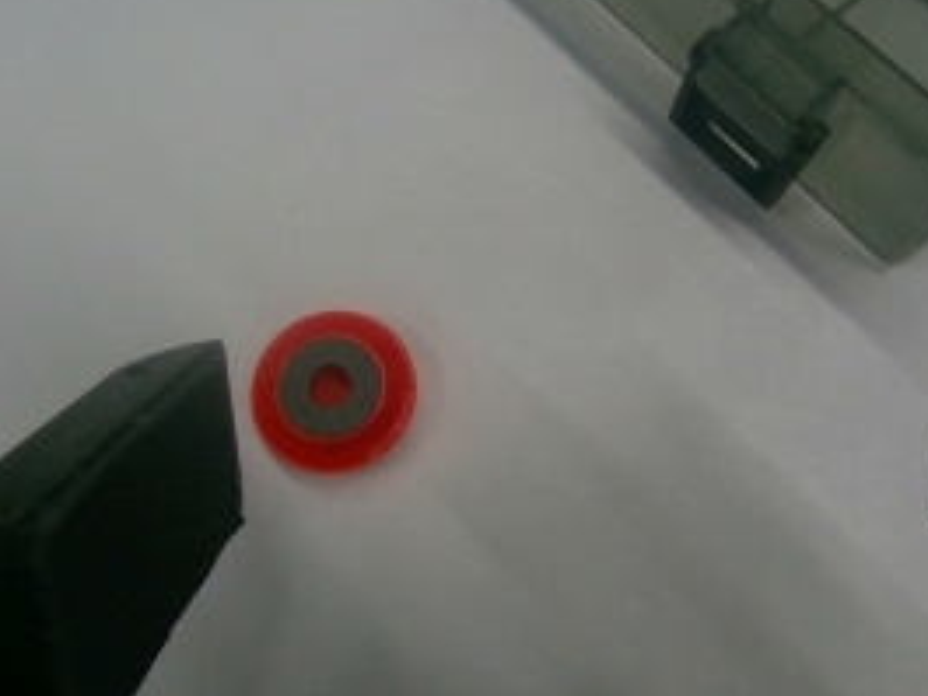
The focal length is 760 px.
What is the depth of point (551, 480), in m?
0.136
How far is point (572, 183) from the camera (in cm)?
15.2
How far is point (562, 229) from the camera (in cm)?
14.9
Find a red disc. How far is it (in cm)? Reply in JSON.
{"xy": [320, 438], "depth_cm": 13.0}
